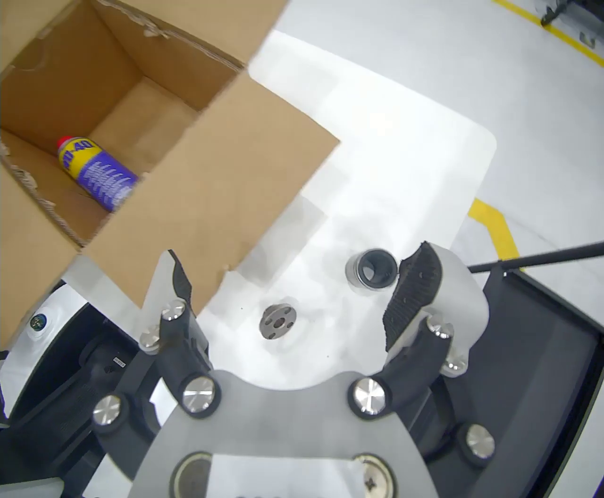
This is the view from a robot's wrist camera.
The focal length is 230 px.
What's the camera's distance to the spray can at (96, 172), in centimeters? About 30.9 cm.
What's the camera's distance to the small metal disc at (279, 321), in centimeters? About 29.6 cm.
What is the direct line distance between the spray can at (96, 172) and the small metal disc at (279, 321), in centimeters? About 33.7 cm.
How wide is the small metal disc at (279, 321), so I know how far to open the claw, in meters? About 0.042 m.
